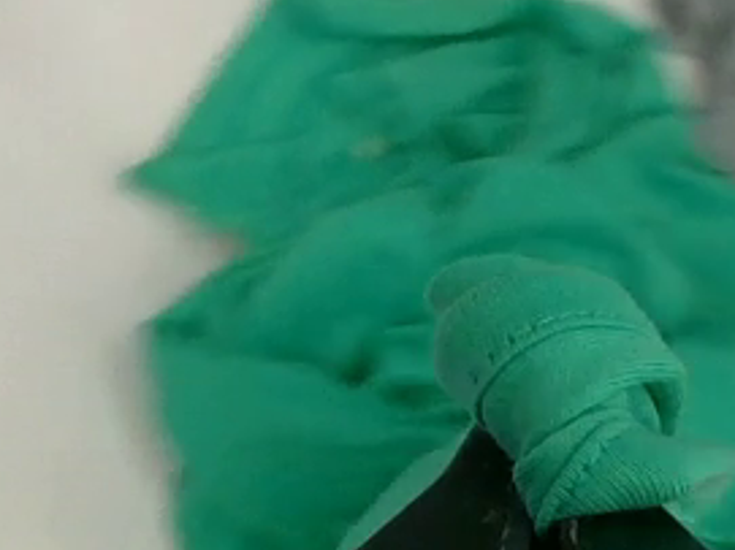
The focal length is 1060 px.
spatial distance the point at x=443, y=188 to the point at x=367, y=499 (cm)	12.5
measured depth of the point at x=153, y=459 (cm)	43.5
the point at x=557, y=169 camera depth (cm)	41.9
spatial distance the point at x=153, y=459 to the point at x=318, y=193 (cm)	12.9
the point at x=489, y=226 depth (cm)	40.7
